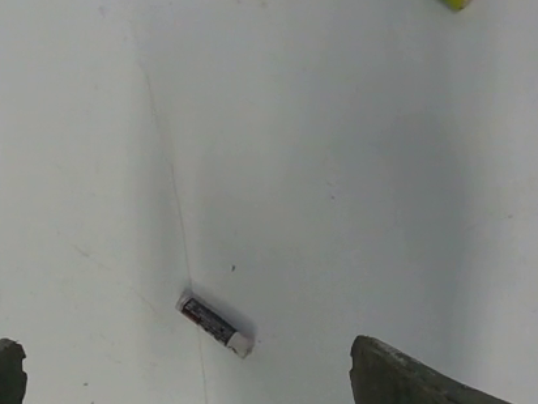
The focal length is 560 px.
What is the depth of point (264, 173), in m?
0.256
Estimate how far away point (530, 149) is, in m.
0.206
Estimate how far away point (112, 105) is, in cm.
29.3
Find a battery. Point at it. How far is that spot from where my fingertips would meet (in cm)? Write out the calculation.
Where the fingertips would meet: at (186, 348), depth: about 14.9 cm
Battery: at (201, 314), depth: about 27.4 cm
Ahead = object depth - fingertip depth = 27.4 - 14.9 = 12.5 cm
Right of the fingertips: about 0.7 cm
Down from the fingertips: about -0.2 cm
Total distance = sqrt(ahead^2 + right^2 + down^2) = sqrt(12.5^2 + 0.7^2 + (-0.2)^2) = 12.5 cm
